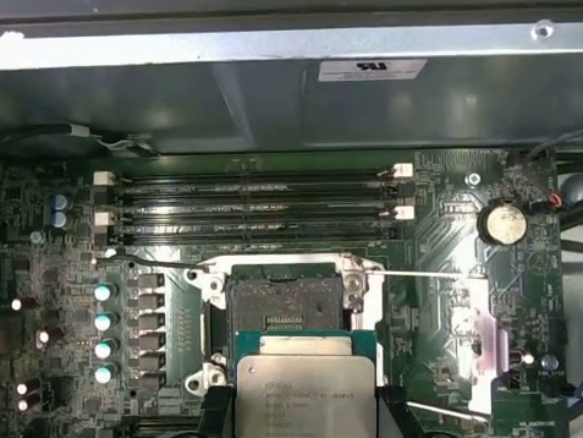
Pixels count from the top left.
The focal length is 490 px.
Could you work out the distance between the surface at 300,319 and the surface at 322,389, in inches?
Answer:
4 inches
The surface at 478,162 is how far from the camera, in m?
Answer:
0.26 metres
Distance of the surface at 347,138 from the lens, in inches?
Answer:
9 inches
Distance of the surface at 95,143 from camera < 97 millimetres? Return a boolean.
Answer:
false
